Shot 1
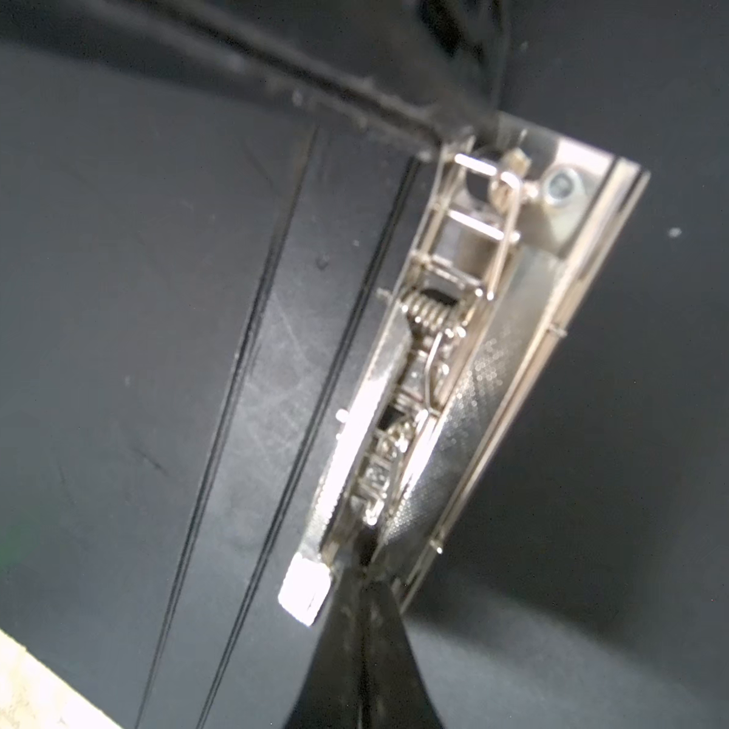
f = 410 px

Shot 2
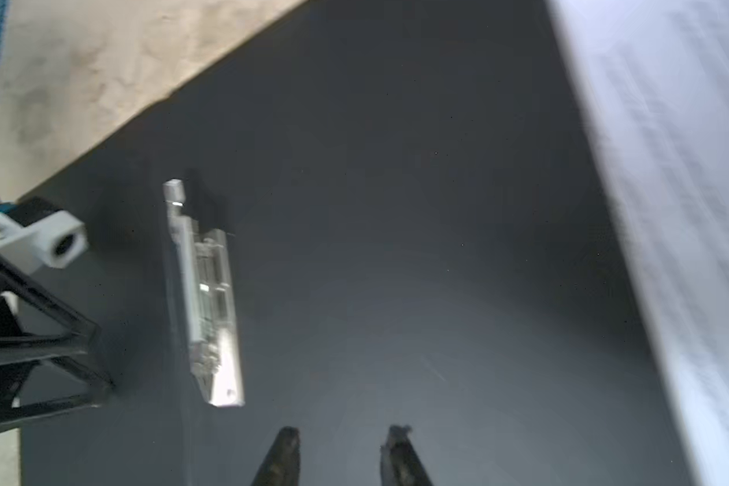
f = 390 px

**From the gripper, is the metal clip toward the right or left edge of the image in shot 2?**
Left.

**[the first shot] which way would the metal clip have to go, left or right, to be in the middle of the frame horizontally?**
Left.

